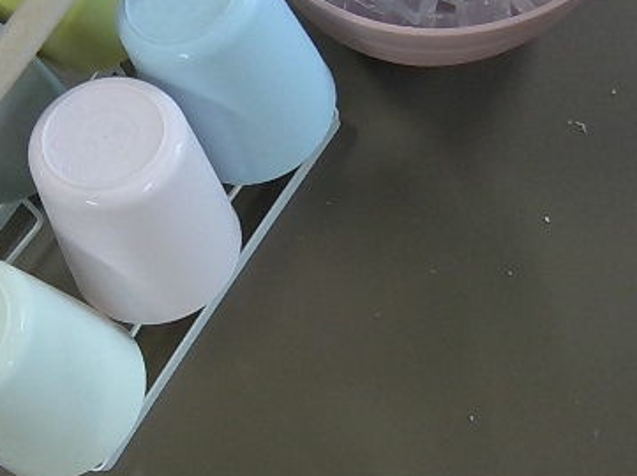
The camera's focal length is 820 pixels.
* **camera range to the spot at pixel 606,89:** 44.8 centimetres
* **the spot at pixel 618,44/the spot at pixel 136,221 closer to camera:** the spot at pixel 136,221
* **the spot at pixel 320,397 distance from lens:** 41.4 centimetres
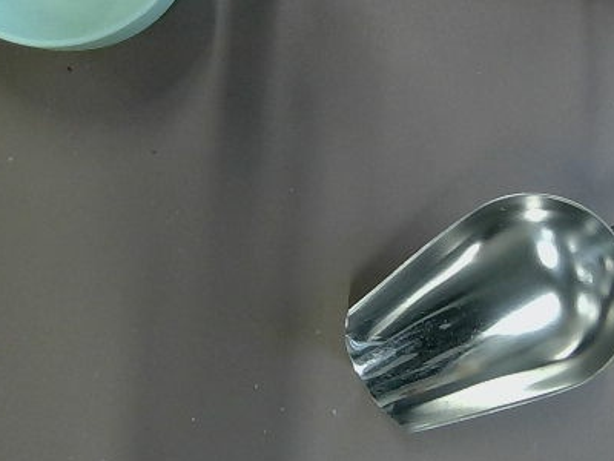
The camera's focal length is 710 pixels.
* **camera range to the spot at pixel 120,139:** 39.8 centimetres
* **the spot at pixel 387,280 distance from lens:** 36.2 centimetres
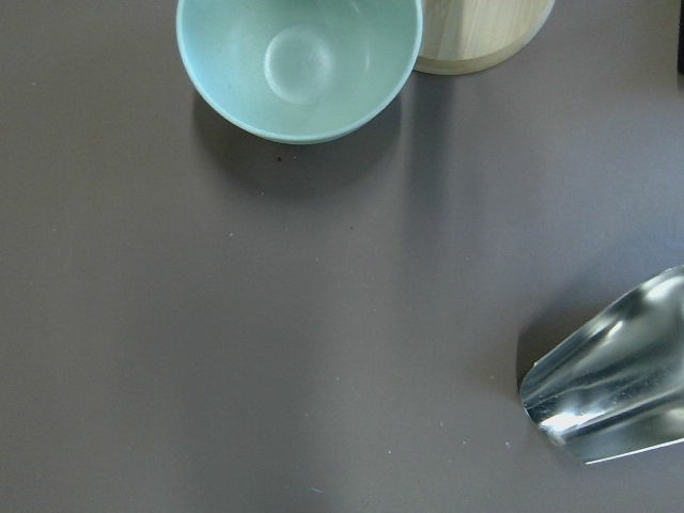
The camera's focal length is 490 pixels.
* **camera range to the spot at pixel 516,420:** 31.6 centimetres
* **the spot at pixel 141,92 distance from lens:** 32.4 centimetres
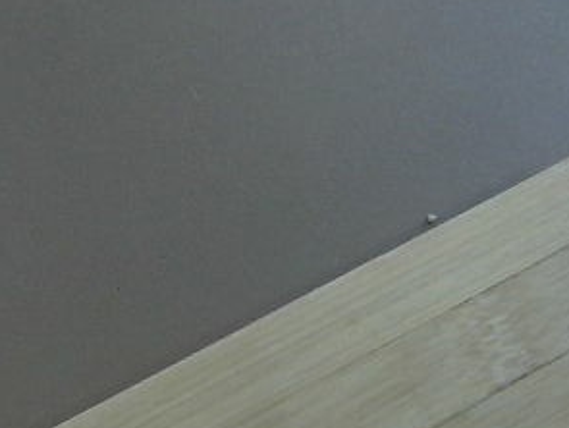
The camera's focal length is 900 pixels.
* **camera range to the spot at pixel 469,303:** 22.4 centimetres
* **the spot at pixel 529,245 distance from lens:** 23.2 centimetres
